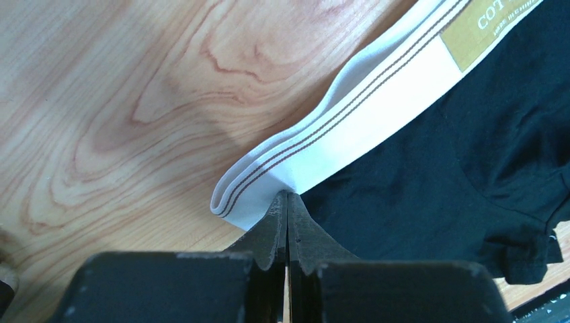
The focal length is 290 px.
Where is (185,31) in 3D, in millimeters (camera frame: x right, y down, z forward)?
(-38, -48, 104)

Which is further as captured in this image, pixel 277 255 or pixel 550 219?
pixel 550 219

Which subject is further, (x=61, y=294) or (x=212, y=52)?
(x=61, y=294)

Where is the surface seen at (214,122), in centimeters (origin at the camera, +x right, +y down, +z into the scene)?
(-3.3, -1.8, 12.5)

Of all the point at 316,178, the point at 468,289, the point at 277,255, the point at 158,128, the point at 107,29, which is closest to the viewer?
the point at 468,289

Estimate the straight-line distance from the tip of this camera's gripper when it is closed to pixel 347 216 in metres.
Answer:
0.040

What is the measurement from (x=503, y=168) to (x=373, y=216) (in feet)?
0.264

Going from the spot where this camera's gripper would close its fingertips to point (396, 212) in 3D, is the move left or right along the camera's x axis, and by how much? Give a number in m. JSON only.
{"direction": "right", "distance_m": 0.064}

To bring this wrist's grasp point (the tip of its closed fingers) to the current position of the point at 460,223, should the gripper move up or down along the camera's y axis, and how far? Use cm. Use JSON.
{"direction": "down", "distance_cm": 2.1}

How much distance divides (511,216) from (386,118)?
0.141 m

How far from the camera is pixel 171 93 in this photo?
0.115m

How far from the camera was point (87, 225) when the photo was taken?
0.139 m

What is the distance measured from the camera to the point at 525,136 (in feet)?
0.525

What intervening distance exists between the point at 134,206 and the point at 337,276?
0.436 ft

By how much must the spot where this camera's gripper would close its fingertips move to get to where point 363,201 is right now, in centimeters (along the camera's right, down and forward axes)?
(4.3, 0.3, 1.3)

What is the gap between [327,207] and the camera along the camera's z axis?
0.160 meters

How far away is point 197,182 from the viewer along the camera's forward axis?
5.47 inches

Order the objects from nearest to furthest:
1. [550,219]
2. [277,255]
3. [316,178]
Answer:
[277,255] → [316,178] → [550,219]

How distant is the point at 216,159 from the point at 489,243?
0.208 meters

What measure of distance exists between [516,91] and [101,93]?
0.188m

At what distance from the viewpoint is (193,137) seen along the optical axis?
126 millimetres

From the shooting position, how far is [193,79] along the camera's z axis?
11.4 cm

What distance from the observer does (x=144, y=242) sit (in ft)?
0.499

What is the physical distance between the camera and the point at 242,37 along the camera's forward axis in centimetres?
10.9

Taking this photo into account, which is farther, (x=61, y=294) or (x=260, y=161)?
(x=61, y=294)

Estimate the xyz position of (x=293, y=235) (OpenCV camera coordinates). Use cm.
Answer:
(0.1, 2.2, 9.0)

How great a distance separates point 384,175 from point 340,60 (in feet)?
0.219
